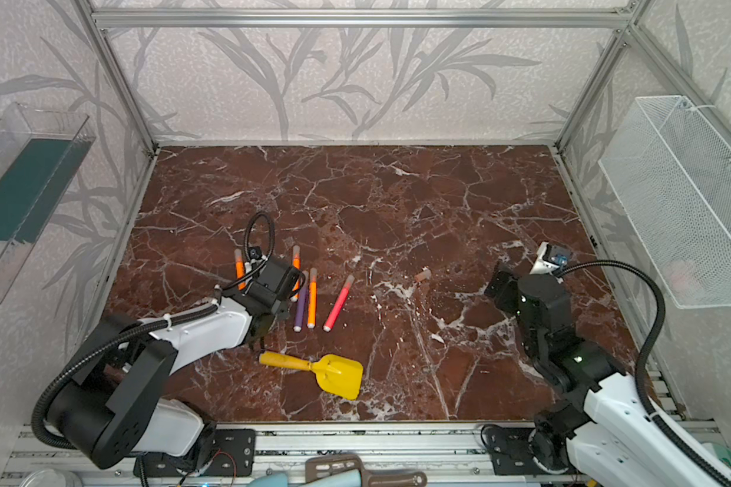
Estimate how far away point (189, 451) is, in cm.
63.5
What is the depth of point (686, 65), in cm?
85.2
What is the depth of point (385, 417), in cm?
79.1
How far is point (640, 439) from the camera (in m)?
0.51
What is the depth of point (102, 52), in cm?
100.6
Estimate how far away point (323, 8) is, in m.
0.97
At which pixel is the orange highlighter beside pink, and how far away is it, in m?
(313, 289), 0.945 m
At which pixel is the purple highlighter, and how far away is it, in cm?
(303, 300), 92.6 cm
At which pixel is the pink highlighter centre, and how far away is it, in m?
(332, 318), 0.908 m
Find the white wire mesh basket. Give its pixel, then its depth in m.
(715, 231), 0.634 m
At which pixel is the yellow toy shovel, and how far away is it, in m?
(338, 375), 0.824 m
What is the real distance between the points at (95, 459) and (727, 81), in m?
1.08
